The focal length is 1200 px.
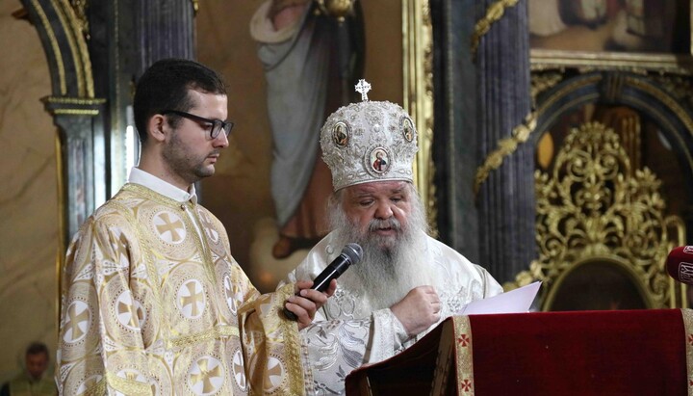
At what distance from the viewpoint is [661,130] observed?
764cm

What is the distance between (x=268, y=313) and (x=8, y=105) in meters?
4.49

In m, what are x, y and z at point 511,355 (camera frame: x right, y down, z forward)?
(0.40, 0.38, 2.87)

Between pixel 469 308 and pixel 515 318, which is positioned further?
pixel 469 308

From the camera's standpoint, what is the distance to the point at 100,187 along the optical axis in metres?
6.42

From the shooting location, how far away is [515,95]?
6836 mm

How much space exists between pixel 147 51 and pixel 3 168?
5.36 ft

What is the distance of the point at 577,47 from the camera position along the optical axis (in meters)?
7.48

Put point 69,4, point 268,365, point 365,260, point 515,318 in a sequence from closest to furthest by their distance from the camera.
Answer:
point 515,318 < point 268,365 < point 365,260 < point 69,4

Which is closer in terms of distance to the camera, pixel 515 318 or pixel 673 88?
pixel 515 318

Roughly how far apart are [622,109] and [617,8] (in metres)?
0.64

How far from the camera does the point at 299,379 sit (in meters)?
3.43

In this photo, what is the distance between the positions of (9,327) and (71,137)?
145 cm

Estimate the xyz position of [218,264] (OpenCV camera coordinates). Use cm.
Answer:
(-36, 19, 338)

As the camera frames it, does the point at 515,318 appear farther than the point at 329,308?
No

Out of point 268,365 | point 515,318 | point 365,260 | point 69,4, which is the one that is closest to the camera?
point 515,318

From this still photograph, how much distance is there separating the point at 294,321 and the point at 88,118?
339 cm

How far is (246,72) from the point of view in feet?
22.2

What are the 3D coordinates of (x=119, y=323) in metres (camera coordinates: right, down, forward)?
(-0.57, 0.31, 2.98)

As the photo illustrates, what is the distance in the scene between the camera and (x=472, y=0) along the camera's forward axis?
6.99 m

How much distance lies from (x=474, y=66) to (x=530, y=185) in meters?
0.76

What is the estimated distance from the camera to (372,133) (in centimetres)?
436

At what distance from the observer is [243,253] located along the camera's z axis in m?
6.70
